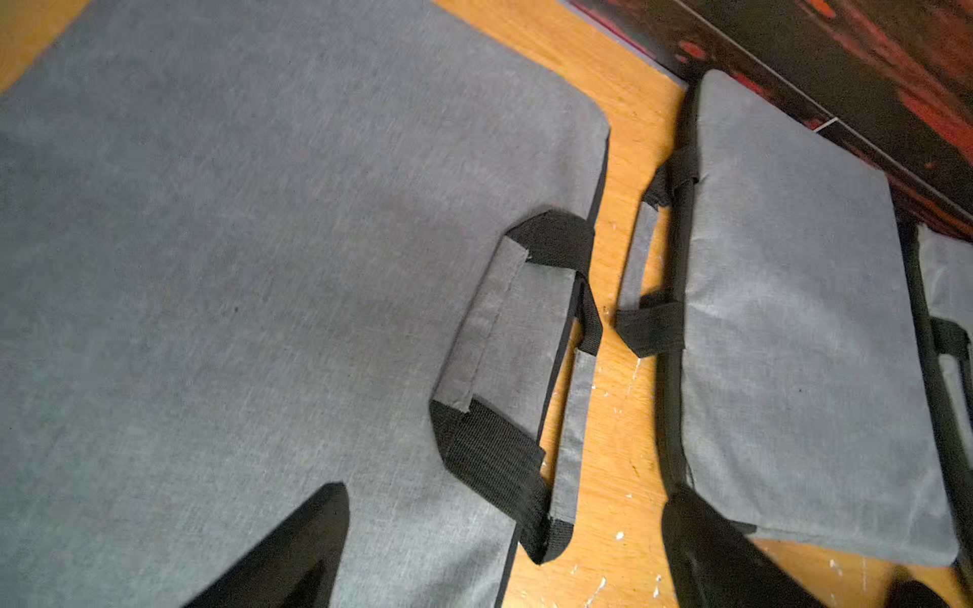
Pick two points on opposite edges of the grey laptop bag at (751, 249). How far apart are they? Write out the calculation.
Physical span ≈ 39.0 cm
Edges: (717, 71), (807, 542)
Span in pixels = √((807 − 717)² + (542 − 71)²) = 480 px
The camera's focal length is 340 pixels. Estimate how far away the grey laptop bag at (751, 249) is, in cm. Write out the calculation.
Distance from the camera = focal length × physical span / span in pixels = 340 × 39.0 / 480 = 27.6 cm
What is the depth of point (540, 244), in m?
0.212
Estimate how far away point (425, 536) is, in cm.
16.2
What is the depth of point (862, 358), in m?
0.298
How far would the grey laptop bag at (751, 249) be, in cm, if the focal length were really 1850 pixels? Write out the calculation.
Distance from the camera = focal length × physical span / span in pixels = 1850 × 39.0 / 480 = 150.3 cm
